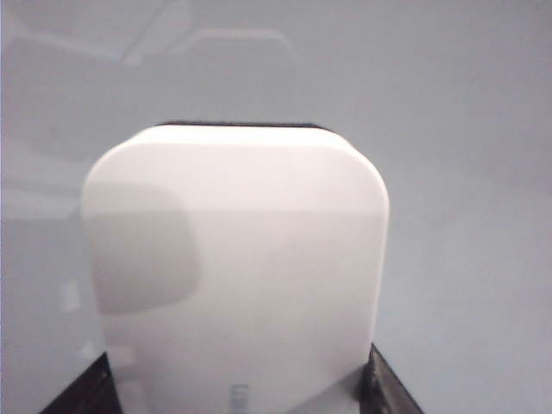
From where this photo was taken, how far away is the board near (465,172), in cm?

17.5 cm

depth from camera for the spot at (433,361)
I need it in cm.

22.5 cm

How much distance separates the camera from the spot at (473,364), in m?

0.231 m

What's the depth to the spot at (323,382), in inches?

3.4 in

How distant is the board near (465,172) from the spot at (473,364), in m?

0.126 m

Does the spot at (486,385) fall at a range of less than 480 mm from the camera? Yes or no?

yes

